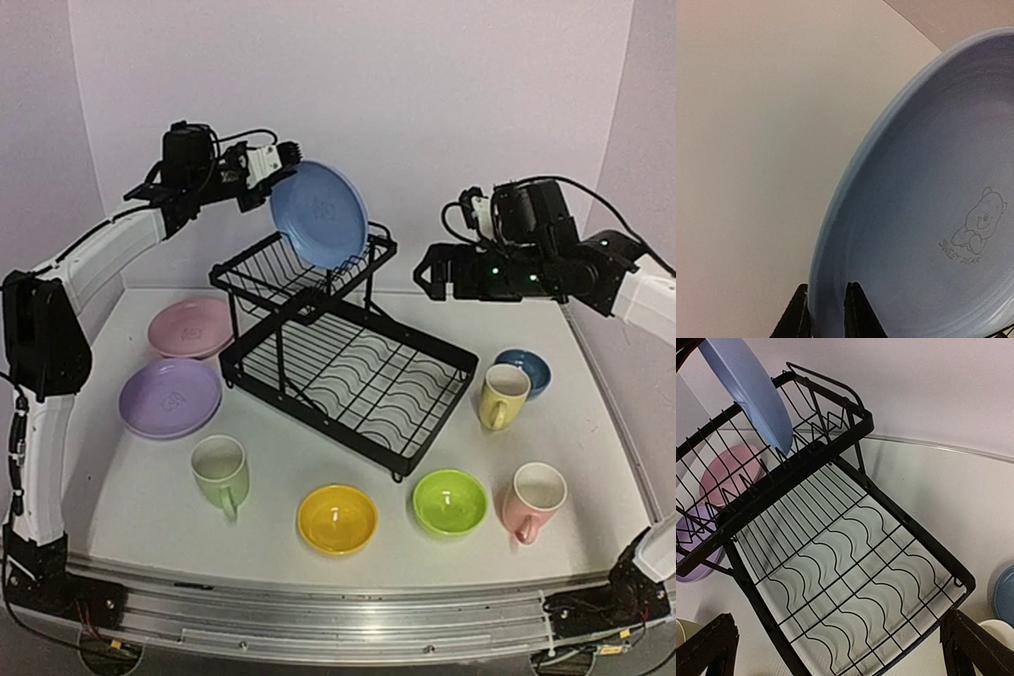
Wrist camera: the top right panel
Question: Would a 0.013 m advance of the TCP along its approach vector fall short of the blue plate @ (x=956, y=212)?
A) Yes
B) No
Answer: A) Yes

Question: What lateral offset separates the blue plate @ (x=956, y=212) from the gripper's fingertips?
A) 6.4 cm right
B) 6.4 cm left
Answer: A) 6.4 cm right

